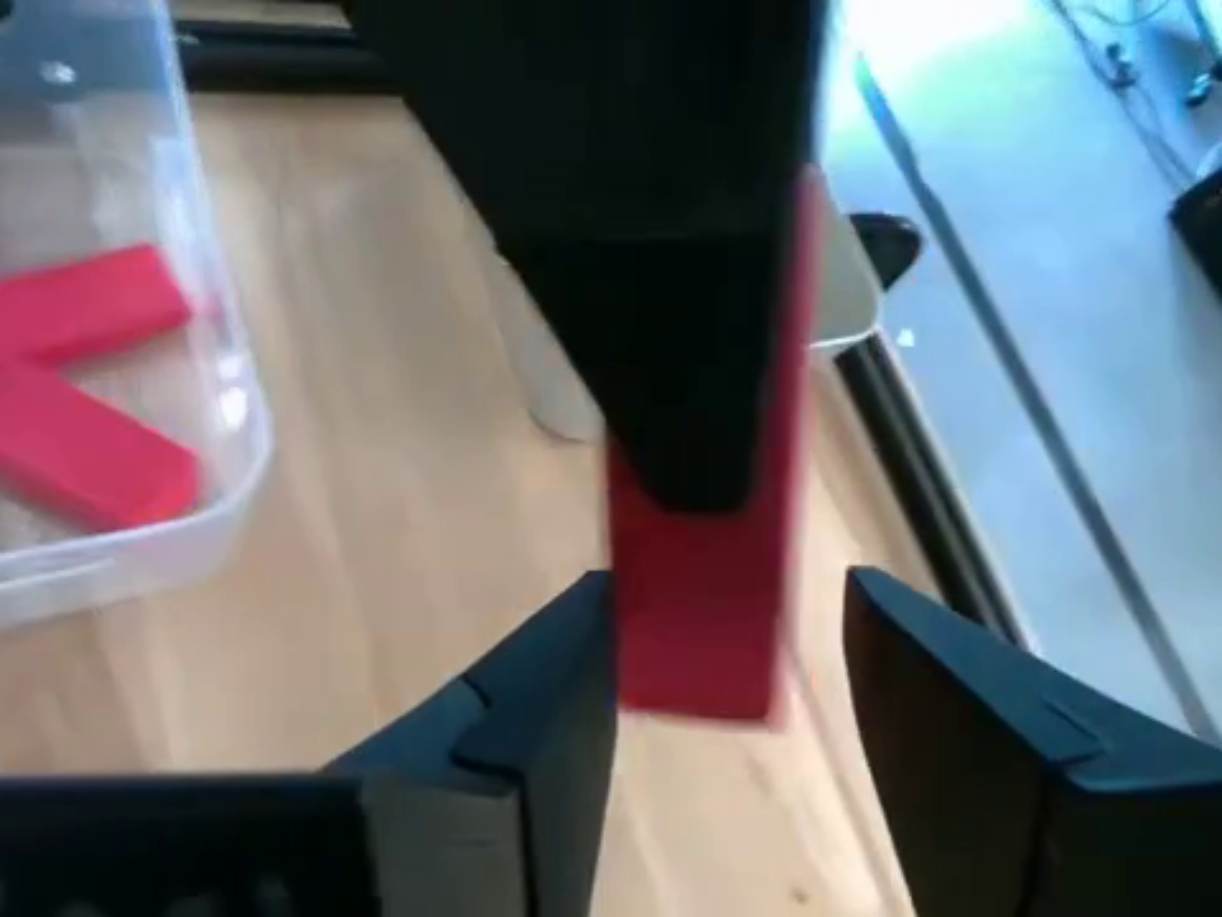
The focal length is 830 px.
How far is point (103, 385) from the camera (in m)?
0.285
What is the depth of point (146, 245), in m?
0.296
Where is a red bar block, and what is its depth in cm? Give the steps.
Position in the image: (31, 431)
Edges: (43, 506), (103, 402)
Size in pixels = √((103 - 43)² + (506 - 402)²) = 120 px
Real size ≈ 3.6 cm
Distance = focal length × real size / size in pixels = 830 × 3.6 / 120 = 24.9 cm
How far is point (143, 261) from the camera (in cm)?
29.1
